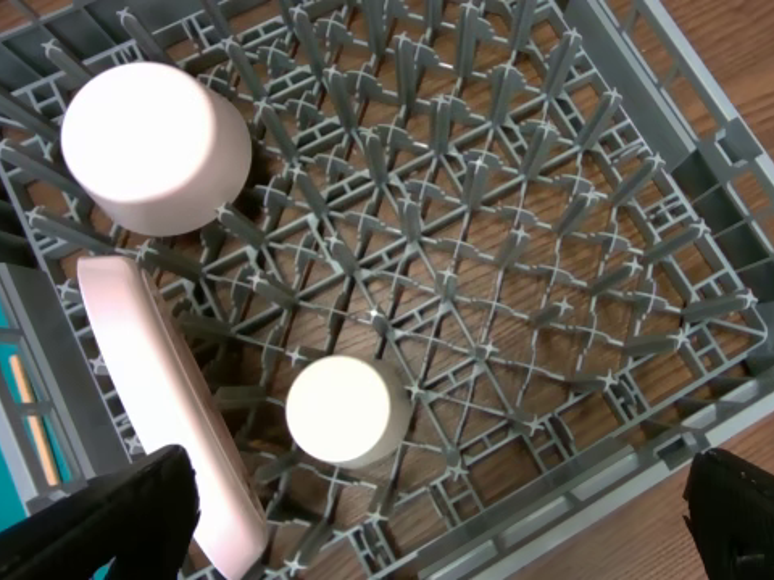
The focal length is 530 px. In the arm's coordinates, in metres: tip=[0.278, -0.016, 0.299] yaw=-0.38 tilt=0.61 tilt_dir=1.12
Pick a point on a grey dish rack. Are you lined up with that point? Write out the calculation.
Grey dish rack: at (616, 353)
Where the gripper would land if lowered vertically: (424, 405)
Error right in the picture: about 0.146 m
Error up in the picture: about 0.039 m
Picture right, in the arm's axes = (cos(yaw), sin(yaw)) = (cos(-0.38), sin(-0.38)) = (0.929, -0.371)
Picture up, in the arm's axes = (-sin(yaw), cos(yaw)) = (0.371, 0.929)
Move = error right * picture right + error up * picture up = 0.146 * (0.929, -0.371) + 0.039 * (0.371, 0.929) = (0.150, -0.018) m
New position = tip + move = (0.278, -0.016) + (0.150, -0.018) = (0.428, -0.034) m
Length of the move = sqrt(0.150^2 + (-0.018)^2) = 0.151 m
Lined up (within 0.02 m)? 0.151 >= 0.02, so no
